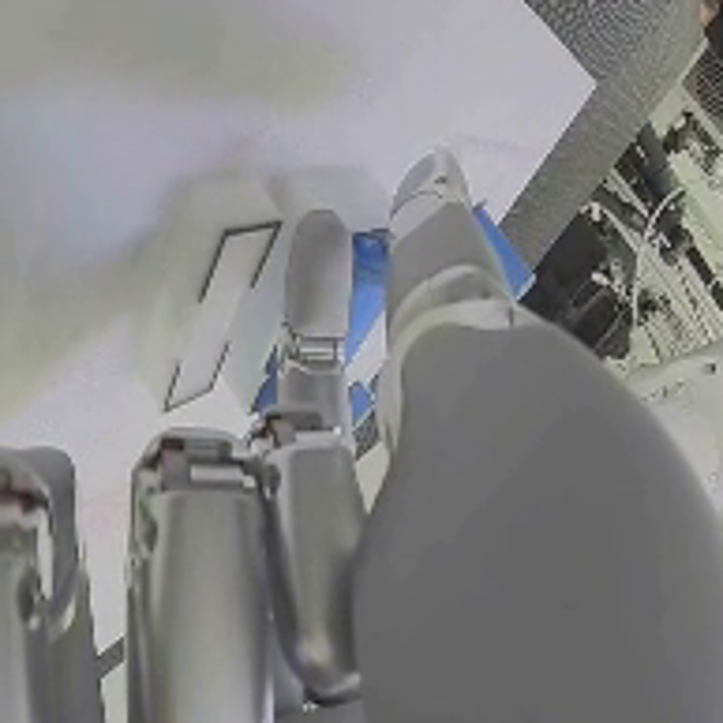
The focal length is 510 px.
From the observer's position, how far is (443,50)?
0.144 m

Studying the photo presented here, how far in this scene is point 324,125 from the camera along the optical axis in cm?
12.8

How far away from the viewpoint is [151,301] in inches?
4.80

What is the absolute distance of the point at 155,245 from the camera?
0.110 m

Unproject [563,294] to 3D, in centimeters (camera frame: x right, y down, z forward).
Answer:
(78.3, -21.6, 185.8)

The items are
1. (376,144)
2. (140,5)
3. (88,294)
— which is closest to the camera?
(140,5)

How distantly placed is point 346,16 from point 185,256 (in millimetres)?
57

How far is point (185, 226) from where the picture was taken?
108 mm

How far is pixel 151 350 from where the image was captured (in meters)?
0.128

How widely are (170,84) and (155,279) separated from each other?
0.043 metres

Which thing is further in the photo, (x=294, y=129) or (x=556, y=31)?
(x=556, y=31)

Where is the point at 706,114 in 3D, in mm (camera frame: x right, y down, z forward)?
(2109, -1262, 2548)

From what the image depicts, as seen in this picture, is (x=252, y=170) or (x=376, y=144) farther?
(x=376, y=144)

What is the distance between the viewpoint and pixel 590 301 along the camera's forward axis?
1826 millimetres

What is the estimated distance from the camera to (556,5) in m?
0.180

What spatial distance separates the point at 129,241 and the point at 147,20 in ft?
0.136

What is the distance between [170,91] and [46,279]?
0.039 metres

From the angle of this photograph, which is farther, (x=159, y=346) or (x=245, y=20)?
(x=159, y=346)

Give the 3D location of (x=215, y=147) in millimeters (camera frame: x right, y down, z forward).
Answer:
(-32, -38, 105)

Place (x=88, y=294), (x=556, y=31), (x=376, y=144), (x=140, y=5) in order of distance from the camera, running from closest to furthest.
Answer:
(x=140, y=5) → (x=88, y=294) → (x=376, y=144) → (x=556, y=31)

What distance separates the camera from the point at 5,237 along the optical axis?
0.078 m

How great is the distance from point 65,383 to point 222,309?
0.044 metres
